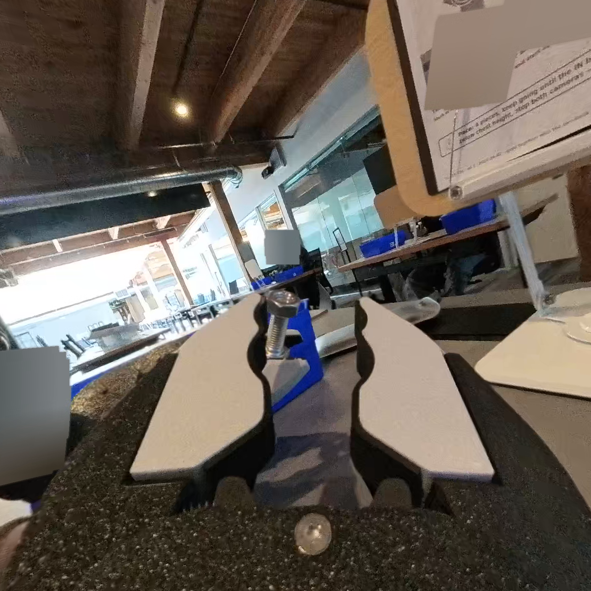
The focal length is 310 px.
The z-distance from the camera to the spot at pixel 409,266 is 192.1 centimeters.
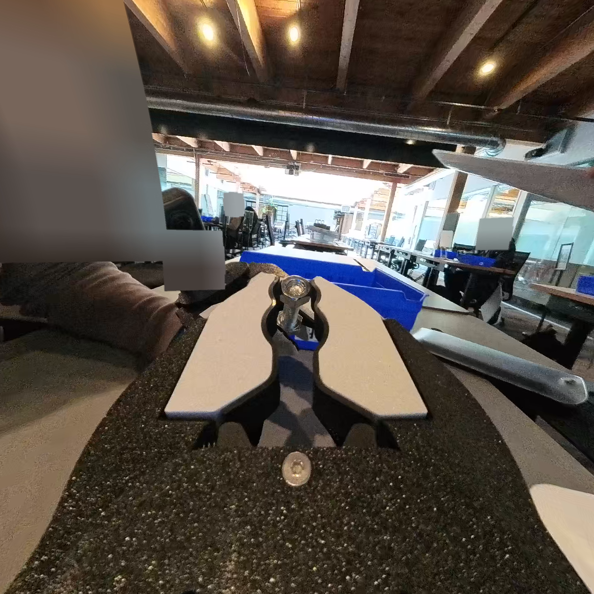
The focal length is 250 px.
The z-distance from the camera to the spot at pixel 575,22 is 270.7 centimeters.
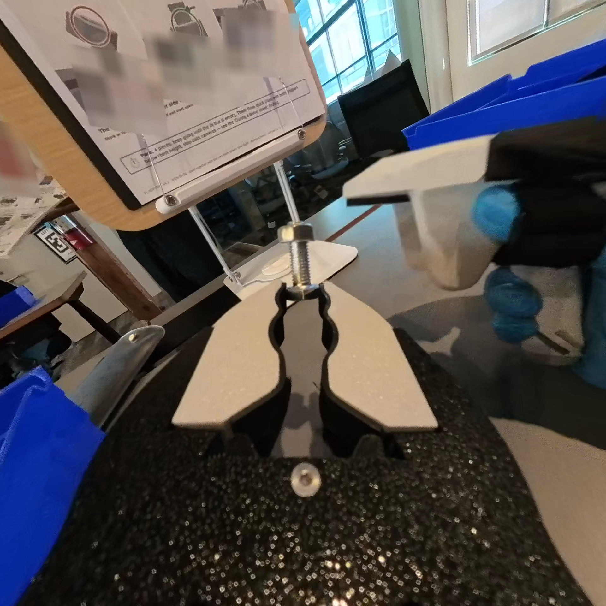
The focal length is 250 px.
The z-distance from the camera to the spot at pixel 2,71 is 21.5 centimeters.
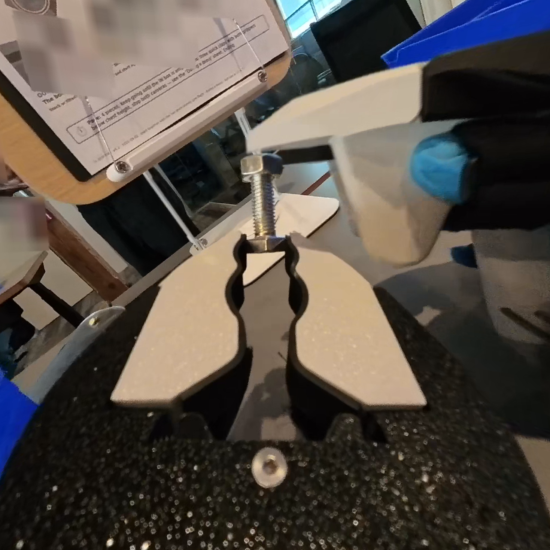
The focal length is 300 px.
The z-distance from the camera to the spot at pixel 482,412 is 6.5 centimeters.
